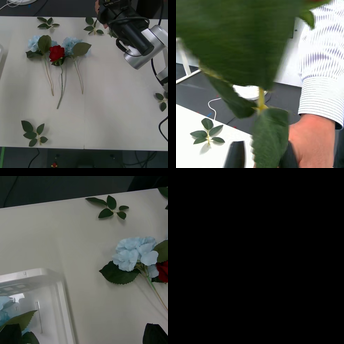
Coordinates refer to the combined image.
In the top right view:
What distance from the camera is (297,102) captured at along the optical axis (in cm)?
176.7

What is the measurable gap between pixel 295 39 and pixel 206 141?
159.5 centimetres

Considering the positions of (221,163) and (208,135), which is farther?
(208,135)

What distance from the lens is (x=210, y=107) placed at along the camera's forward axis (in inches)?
69.69

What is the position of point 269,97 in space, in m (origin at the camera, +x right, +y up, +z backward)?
(0.121, -0.177, -1.896)

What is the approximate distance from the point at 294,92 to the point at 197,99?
1.368 m

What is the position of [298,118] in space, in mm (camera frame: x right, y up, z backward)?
(417, -373, -1535)

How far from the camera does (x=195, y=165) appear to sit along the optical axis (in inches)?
15.40

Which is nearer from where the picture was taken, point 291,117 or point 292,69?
point 291,117

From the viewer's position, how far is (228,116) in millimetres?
1626

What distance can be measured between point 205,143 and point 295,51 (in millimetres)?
1617

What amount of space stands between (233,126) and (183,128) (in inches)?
40.71

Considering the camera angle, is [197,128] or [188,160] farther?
[197,128]

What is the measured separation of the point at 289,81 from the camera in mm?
2070

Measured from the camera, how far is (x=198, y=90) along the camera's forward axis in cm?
213.0

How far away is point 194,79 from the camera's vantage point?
2.432 m

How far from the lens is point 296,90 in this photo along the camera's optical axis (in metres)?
1.987
